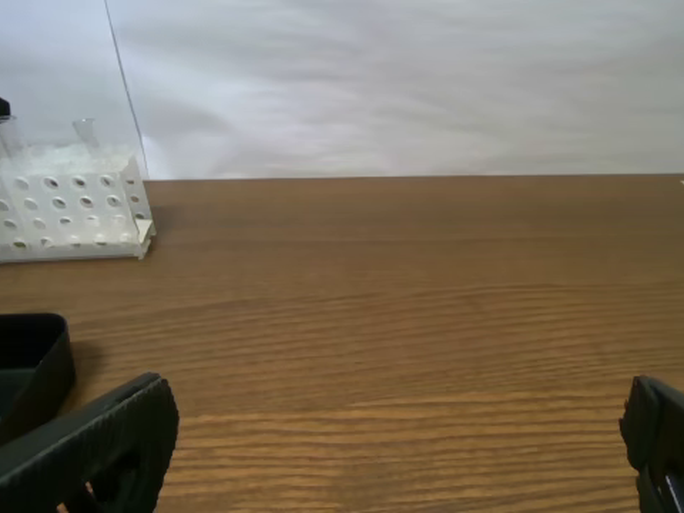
the rack seen at (44, 213) distance from viewpoint:
15.8 in
the rack seen at (44, 213) lateral position vs fingertips:
left by 12.3 in
